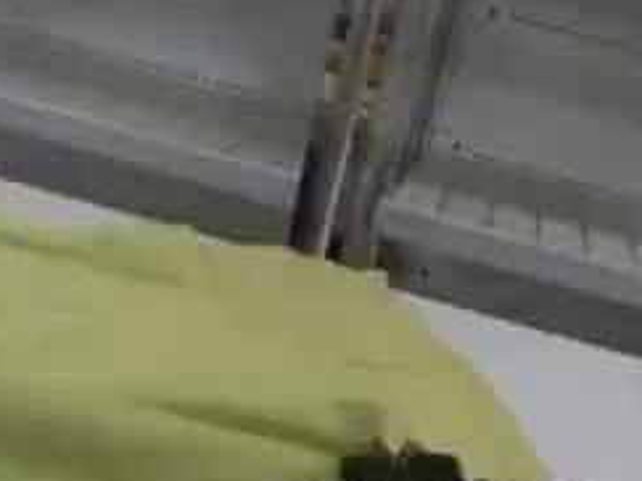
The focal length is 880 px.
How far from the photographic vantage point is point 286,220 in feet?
4.467

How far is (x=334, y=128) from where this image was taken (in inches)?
34.20

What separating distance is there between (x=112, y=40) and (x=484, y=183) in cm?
63.5

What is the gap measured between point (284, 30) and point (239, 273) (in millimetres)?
911

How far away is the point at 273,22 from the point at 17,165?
0.484 meters

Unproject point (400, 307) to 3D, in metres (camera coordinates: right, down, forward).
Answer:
(0.046, 0.039, 0.498)

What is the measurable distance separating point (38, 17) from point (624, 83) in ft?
2.976

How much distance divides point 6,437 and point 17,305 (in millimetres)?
118

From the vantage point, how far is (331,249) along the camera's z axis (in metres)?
0.911

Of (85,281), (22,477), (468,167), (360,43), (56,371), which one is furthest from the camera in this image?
(468,167)

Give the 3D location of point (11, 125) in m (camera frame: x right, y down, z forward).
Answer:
(-0.363, -0.134, 1.067)

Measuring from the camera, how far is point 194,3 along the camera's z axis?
1365 mm

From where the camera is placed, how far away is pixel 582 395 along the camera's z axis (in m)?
0.440

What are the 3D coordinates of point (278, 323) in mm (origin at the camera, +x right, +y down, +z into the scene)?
(-20, 42, 442)

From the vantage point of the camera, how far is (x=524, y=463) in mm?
352

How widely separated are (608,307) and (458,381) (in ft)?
3.141

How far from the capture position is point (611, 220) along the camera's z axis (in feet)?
3.741

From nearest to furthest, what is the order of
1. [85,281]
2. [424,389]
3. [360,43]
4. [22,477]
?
[22,477] → [424,389] → [85,281] → [360,43]

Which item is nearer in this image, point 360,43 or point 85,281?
point 85,281

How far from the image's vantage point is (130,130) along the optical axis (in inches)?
41.10

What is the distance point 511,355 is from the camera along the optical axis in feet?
1.533

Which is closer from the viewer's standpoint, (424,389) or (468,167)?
(424,389)

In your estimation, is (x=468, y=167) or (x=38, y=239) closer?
(x=38, y=239)
